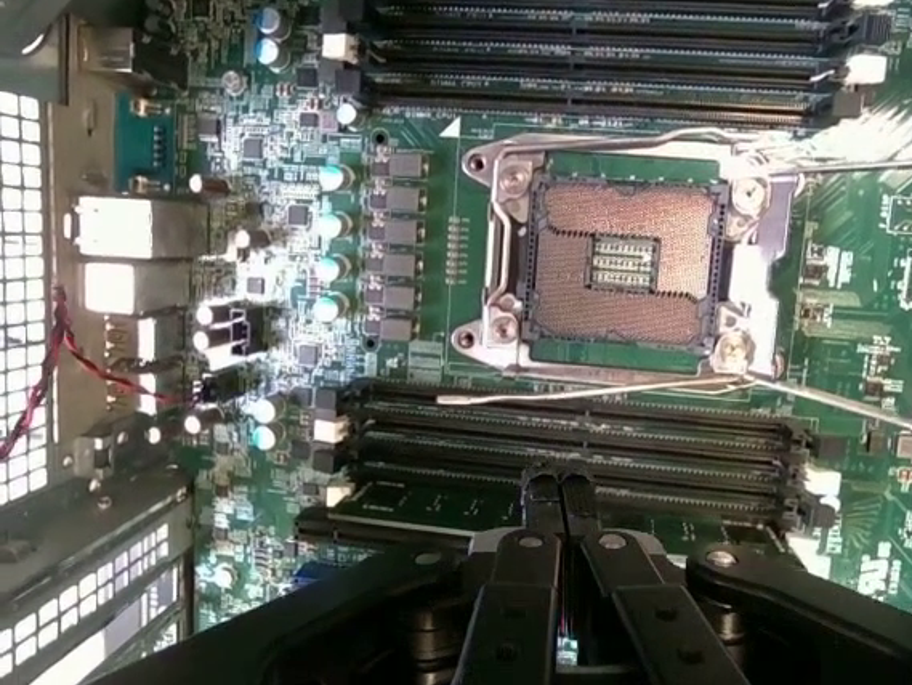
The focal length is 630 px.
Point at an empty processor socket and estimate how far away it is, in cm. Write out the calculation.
Location: (619, 263)
Edge pixels: (527, 256), (717, 268)
Apparent size = sqrt((717 - 527)^2 + (268 - 256)^2) = 190 px
Real size ≈ 5.8 cm
Distance from the camera = focal length * real size / apparent size = 630 * 5.8 / 190 = 19.2 cm
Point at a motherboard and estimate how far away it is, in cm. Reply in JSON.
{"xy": [898, 276], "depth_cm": 18.6}
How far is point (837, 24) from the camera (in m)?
0.171
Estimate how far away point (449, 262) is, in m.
0.201
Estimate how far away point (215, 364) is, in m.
0.214
